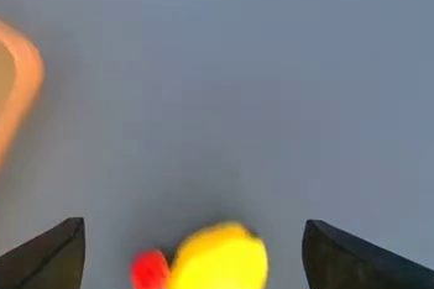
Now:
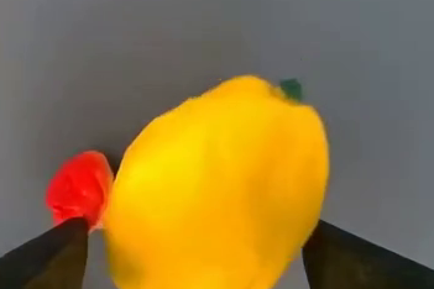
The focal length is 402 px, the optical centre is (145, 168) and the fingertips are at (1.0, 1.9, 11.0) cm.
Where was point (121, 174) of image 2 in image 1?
[177, 269]
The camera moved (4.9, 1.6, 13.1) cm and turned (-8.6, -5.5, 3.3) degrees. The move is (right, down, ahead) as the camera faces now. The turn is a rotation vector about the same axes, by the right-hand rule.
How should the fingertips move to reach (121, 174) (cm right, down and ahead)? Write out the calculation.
Match in image 1: (177, 269)
Lens distortion: small
Corrected for the turn = (177, 269) rotated by (8.6, 5.5, -3.3) degrees = (219, 205)
Shift in x = 219 - 121 = 98 px
Pixels from centre = 219 - 145 = 74 px
Depth = (focal length × move right - pixels from centre × move ahead) / shift = (402 × 4.9 - 74 × 13.1) / 98 = (1969.8 - 969.4) / 98 = 1000.4 / 98 = 10.2 cm
Right of the camera = (x - centre x) × depth / focal length = (121 - 145) × 10.2 / 402 = -0.6 cm
Down from the camera = (y - centre y) × depth / focal length = (174 - 168) × 10.2 / 402 = 0.2 cm
From the fingertips = (right, down, depth) - fingertips = (-0.6, 0.2, 10.2) - (1.0, 1.9, 11.0) = (-1.6, -1.7, -0.8) cm
Between the fingers? no
